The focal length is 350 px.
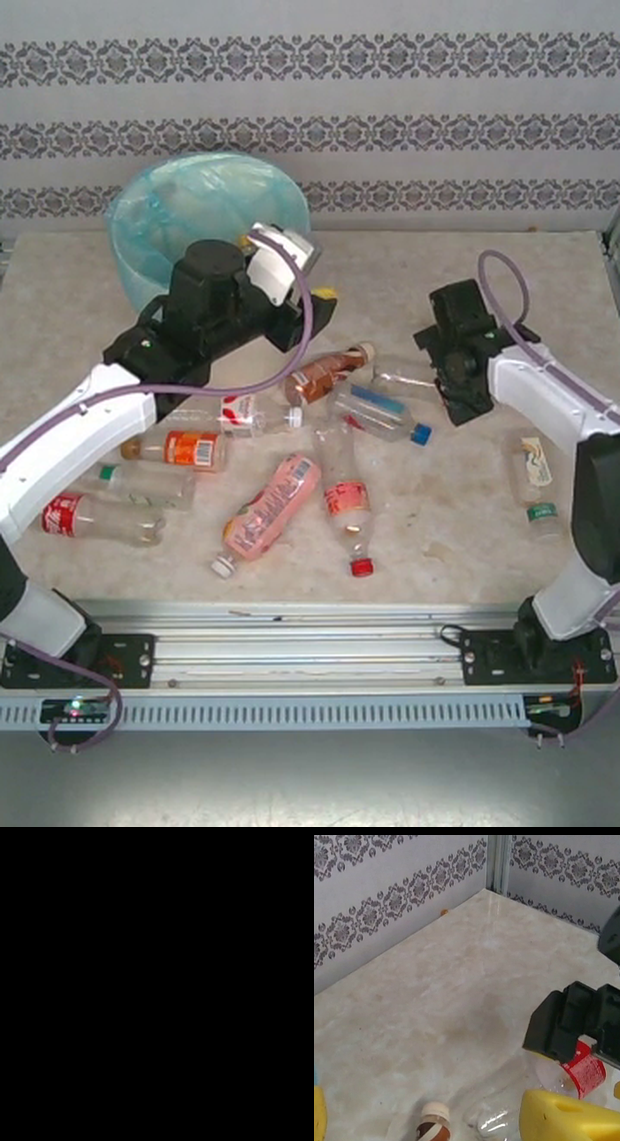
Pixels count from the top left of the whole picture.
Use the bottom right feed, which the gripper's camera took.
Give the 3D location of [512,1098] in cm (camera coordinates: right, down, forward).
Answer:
(5.4, 13.4, 43.5)

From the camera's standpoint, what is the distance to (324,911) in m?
0.509

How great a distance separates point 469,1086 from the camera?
0.445 metres

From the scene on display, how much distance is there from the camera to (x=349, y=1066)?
1.502 ft

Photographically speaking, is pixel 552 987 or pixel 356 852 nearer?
pixel 356 852

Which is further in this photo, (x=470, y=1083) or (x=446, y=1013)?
(x=446, y=1013)

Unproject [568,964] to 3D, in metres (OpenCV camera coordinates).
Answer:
(0.167, -0.040, 0.606)

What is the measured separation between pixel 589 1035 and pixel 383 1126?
0.260 meters

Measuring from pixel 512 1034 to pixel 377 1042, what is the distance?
0.191m

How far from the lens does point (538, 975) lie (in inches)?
23.09

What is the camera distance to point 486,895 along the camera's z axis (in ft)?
2.497

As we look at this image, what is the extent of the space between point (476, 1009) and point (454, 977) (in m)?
0.077

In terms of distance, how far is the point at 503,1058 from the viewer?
1.560ft

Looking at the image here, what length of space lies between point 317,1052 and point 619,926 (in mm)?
415

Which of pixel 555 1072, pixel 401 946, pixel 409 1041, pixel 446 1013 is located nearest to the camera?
pixel 555 1072

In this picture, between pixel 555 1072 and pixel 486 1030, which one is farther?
pixel 486 1030

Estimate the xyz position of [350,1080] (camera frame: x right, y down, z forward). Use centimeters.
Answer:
(-15.2, 12.2, 44.4)

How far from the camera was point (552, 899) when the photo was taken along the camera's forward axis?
76.3cm

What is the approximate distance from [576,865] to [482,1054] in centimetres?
42.8

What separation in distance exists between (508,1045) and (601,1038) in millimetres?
231

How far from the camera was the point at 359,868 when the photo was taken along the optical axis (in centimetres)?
52.2

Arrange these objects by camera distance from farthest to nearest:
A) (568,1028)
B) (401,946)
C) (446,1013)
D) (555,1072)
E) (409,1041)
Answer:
(401,946) > (446,1013) > (409,1041) > (555,1072) > (568,1028)

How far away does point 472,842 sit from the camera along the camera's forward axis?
0.708 metres
